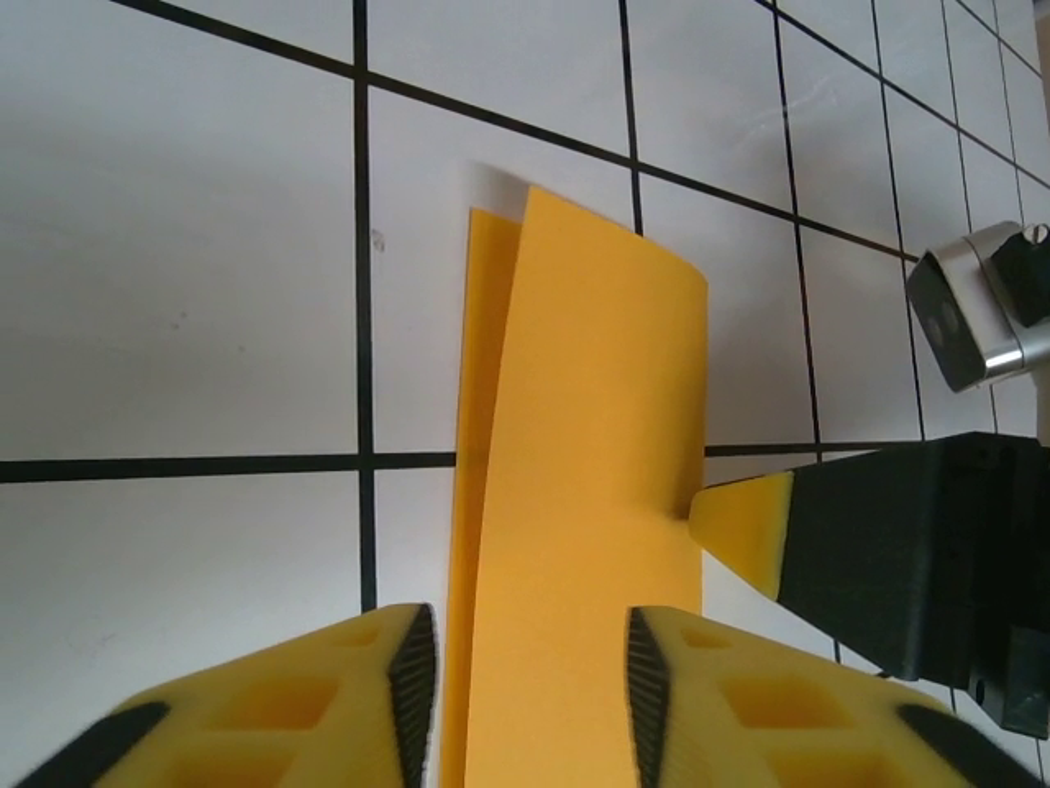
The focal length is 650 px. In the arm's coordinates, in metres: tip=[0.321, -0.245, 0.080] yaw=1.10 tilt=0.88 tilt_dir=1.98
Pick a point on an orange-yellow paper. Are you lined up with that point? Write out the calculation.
Orange-yellow paper: pixel (596, 450)
Going straight down, the gripper lands at: (343, 588)
Gap right in the image ≈ 0.077 m
Gap up in the image ≈ 0.037 m
Image right, in the arm's axes = (cos(yaw), sin(yaw)) = (cos(1.10), sin(1.10)) = (0.454, 0.891)
Image up, in the arm's axes = (-sin(yaw), cos(yaw)) = (-0.891, 0.454)
Move = gap right × image right + gap up × image up = 0.077 × (0.454, 0.891) + 0.037 × (-0.891, 0.454) = (0.002, 0.085) m
New position = tip + move = (0.321, -0.245) + (0.002, 0.085) = (0.323, -0.160) m
Length of the move = √(0.002² + 0.085²) = 0.085 m
Lined up (within 0.02 m)? 0.085 ≥ 0.02, so no
